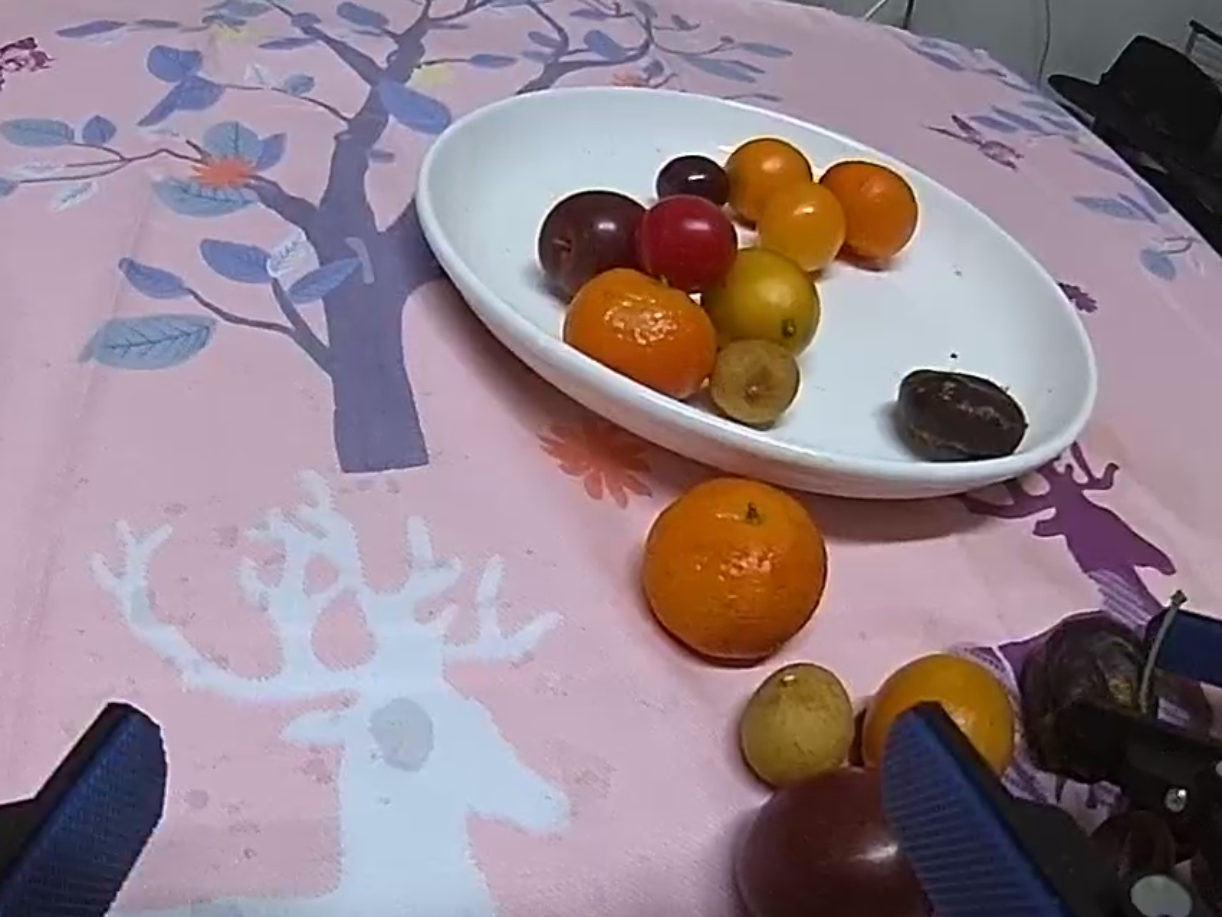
Operator: Looking at the mandarin at pixel (736, 567), how wide is it?
Robot: ~0.04m.
Operator: Depth check: which is nearer the camera, the mandarin at pixel (736, 567) or the dark red plum at pixel (823, 868)?
Robot: The dark red plum.
Operator: What's the range from the camera to the small yellow-brown fruit at pixel (801, 725)?
Robot: ~0.17m.
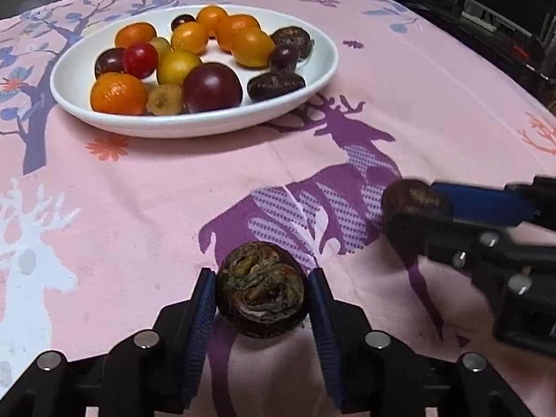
Operator: Looking at the dark mangosteen at pixel (263, 296), how wide is it?
Robot: ~0.03m.
Operator: What's the range from the camera to the dark mangosteen at pixel (263, 296)?
Robot: ~0.11m.
